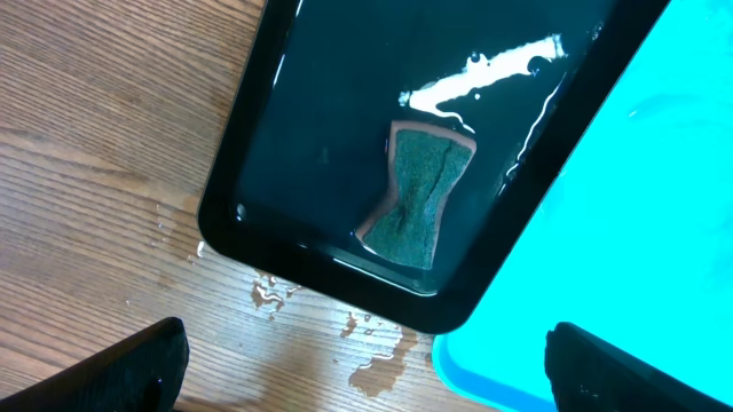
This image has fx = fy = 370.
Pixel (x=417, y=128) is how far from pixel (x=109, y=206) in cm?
Looks like 22.7 cm.

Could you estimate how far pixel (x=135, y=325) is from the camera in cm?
Approximately 30.1 cm.

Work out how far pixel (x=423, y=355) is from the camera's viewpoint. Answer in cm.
The depth is 30.6 cm.

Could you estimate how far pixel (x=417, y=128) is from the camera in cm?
The depth is 22.0 cm.

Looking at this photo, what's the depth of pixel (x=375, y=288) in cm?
Close to 27.4 cm.

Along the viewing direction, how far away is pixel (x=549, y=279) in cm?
Roughly 28.0 cm from the viewpoint.

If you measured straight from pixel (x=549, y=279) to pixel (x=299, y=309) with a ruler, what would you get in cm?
About 19.3 cm.

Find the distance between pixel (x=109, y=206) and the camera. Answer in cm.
Depth: 26.7 cm.

